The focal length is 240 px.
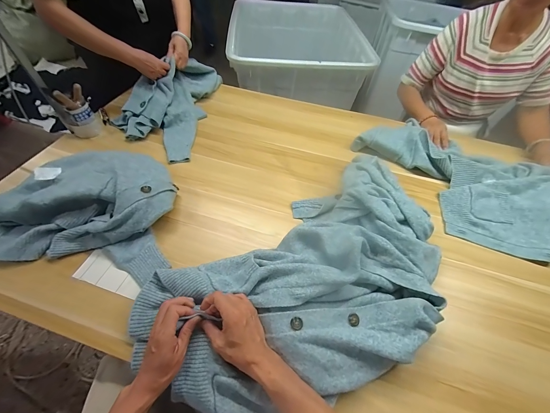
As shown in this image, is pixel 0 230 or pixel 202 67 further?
pixel 202 67

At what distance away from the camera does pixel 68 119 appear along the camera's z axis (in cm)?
72.1

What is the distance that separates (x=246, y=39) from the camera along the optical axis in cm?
151.0

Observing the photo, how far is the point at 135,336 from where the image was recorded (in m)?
0.437

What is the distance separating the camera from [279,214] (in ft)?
2.190

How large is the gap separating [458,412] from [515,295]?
0.315m

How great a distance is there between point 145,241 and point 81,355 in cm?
85.2

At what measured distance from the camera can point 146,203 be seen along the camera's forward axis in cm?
54.0

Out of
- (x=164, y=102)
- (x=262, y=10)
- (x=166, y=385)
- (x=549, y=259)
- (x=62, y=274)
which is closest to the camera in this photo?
(x=166, y=385)

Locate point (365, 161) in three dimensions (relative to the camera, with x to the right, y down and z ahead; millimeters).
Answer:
(272, -136, 708)

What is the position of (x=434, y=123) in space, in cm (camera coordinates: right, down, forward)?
(57.0, -29.6, 84.2)

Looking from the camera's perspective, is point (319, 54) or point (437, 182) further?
point (319, 54)

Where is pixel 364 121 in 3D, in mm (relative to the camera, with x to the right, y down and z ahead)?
(357, -341, 943)

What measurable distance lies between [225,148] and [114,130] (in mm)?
384

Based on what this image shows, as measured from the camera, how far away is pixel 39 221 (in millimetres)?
553

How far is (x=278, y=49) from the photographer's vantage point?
1603 mm

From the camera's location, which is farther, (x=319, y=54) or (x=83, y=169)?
(x=319, y=54)

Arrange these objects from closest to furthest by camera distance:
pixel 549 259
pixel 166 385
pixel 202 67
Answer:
pixel 166 385 < pixel 549 259 < pixel 202 67

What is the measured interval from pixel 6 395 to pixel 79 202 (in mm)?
1006

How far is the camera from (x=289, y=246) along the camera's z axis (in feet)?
1.763

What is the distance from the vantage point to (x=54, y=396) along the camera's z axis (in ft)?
2.987

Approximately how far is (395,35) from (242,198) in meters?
1.259

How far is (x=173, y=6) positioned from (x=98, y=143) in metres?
0.541
